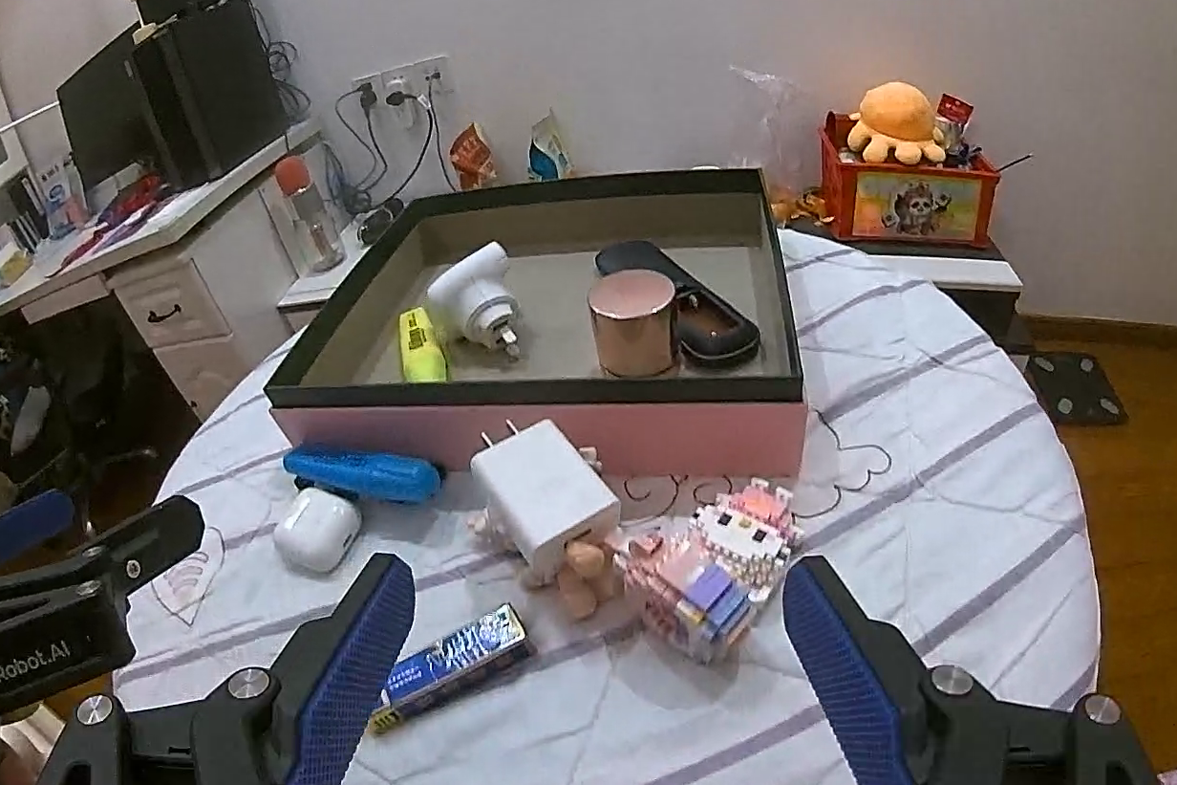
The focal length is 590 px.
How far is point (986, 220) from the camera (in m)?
0.893
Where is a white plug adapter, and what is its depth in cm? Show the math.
Pixel: (545, 496)
Endpoints: (497, 531), (585, 459)
Size in the image = sqrt((585 - 497)^2 + (531 - 459)^2) = 114 px
Actual size ≈ 4.4 cm
Distance from the camera = focal length * actual size / size in the image = 590 * 4.4 / 114 = 22.8 cm
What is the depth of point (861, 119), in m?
0.927
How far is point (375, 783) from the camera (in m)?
0.188
